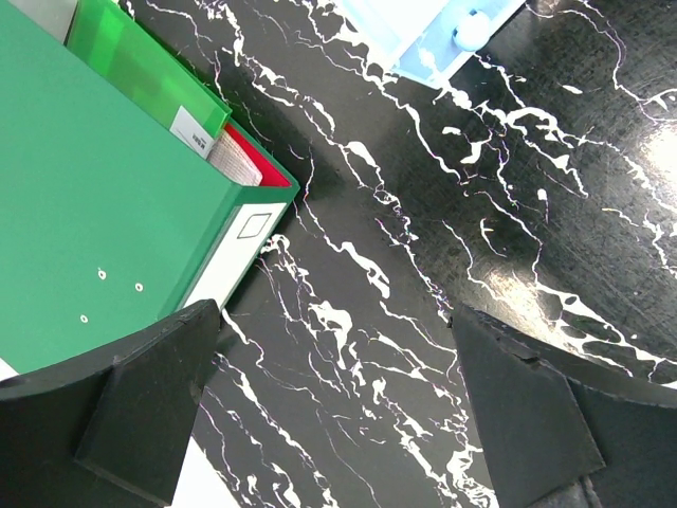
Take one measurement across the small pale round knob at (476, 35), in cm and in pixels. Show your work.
Actual span ≈ 1.7 cm
Edges: (461, 20), (485, 44)
Span in pixels = sqrt((485 - 461)^2 + (44 - 20)^2) = 34 px
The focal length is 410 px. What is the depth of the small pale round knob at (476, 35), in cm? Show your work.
Depth = focal length * actual span / span in pixels = 410 * 1.7 / 34 = 20.5 cm
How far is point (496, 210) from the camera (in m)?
0.26
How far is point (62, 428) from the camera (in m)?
0.07
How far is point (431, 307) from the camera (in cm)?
28.9
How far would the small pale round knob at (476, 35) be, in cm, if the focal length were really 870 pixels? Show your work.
Depth = focal length * actual span / span in pixels = 870 * 1.7 / 34 = 43.5 cm
